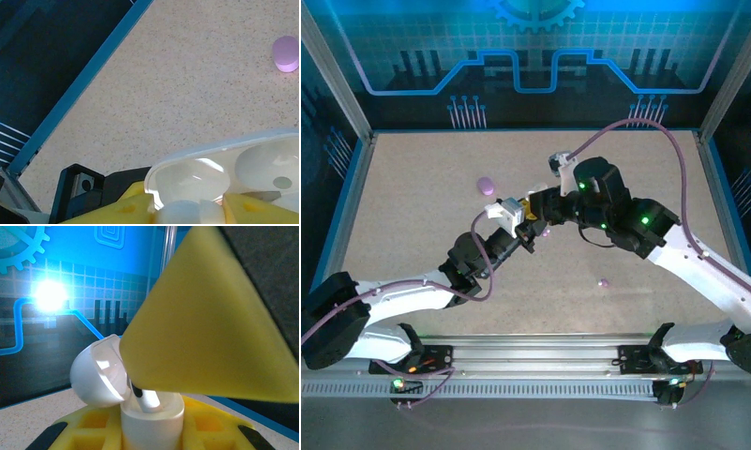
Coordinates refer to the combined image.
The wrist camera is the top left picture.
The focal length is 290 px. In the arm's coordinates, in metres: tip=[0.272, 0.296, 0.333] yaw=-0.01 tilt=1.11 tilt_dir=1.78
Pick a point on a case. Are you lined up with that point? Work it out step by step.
Case: at (243, 168)
Spot straight below the gripper: (188, 208)
Offset right in the picture ~ 0.019 m
Offset up in the picture ~ 0.010 m
Picture right, in the arm's axes = (cos(yaw), sin(yaw)) = (cos(-0.01), sin(-0.01)) = (1.000, -0.010)
Picture up, in the arm's axes = (-sin(yaw), cos(yaw)) = (0.010, 1.000)
Move = offset right * picture right + offset up * picture up = 0.019 * (1.000, -0.010) + 0.010 * (0.010, 1.000) = (0.019, 0.010) m
Target = tip + move = (0.272, 0.296) + (0.019, 0.010) = (0.291, 0.306) m
Distance to move = sqrt(0.019**2 + 0.010**2) = 0.021 m
Lined up (within 0.02 m)? 0.021 >= 0.02, so no
